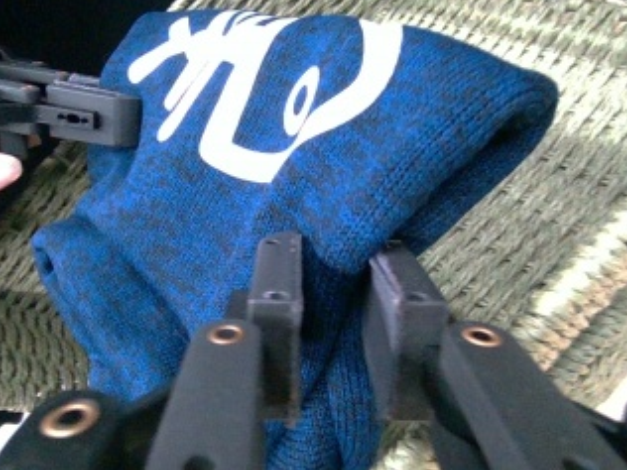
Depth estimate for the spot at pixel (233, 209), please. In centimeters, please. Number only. 15.1
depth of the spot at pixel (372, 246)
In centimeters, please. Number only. 9.3
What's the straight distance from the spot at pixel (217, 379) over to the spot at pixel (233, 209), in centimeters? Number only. 9.8
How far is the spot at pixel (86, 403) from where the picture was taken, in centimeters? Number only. 5.7
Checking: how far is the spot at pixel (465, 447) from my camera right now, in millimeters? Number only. 66
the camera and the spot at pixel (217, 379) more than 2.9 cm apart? Yes.
